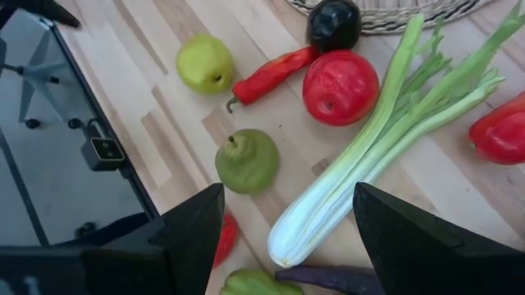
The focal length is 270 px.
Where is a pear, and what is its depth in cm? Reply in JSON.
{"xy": [247, 160], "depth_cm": 29.2}
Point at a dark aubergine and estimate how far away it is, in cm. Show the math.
Location: (333, 23)
Edges: (307, 26), (361, 26)
Size in the image = 361 - 307 = 54 px
Actual size ≈ 5.9 cm
Depth = focal length · actual size / size in the image = 270 · 5.9 / 54 = 29.5 cm
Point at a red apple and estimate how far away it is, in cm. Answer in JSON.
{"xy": [340, 86], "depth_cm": 26.3}
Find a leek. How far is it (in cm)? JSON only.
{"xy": [373, 152], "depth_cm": 28.8}
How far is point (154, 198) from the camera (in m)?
0.420
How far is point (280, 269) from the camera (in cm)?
34.7
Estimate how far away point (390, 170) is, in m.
0.311
